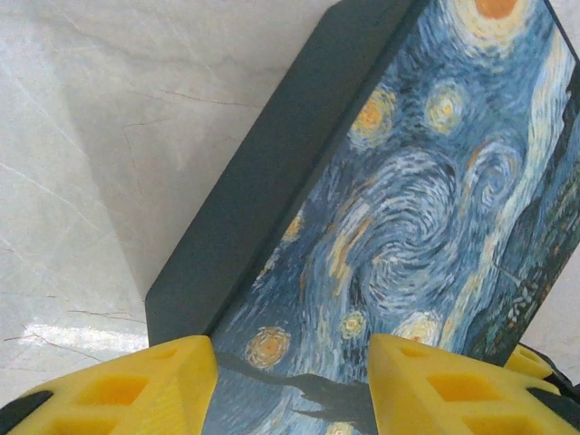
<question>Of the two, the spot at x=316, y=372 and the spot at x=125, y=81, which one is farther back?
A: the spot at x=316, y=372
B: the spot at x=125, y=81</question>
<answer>B</answer>
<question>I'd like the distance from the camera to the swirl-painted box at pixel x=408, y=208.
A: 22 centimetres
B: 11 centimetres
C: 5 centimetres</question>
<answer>B</answer>
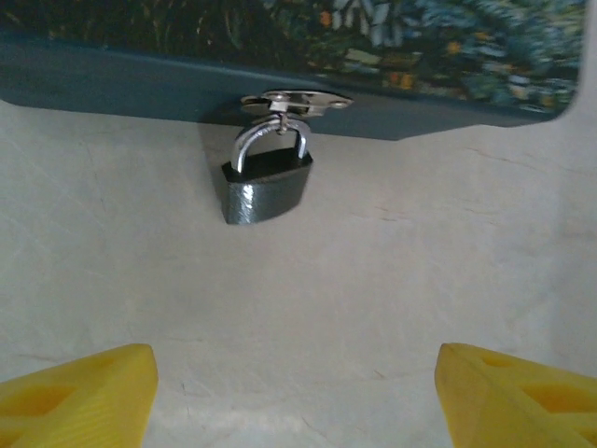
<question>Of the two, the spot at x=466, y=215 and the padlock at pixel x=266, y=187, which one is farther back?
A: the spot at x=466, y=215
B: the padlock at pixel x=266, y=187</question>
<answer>A</answer>
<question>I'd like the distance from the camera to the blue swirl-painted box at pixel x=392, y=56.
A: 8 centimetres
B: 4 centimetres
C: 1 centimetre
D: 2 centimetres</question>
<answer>A</answer>
